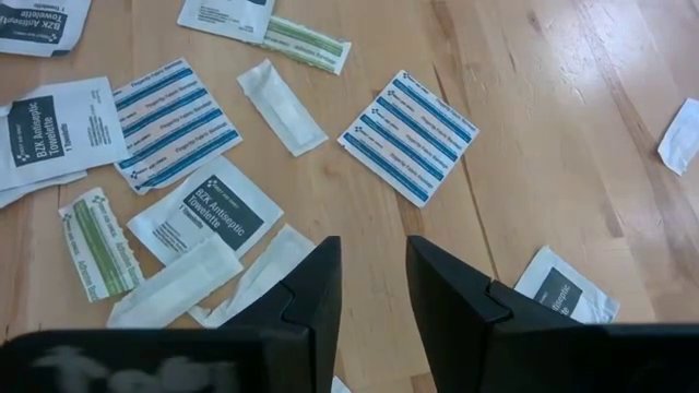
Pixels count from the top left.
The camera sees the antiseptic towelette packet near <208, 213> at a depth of 17.5 centimeters.
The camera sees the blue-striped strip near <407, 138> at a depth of 20.5 centimeters.
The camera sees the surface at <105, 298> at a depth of 15.9 centimeters.
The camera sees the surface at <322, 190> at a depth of 18.9 centimeters.
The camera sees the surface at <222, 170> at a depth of 18.3 centimeters.
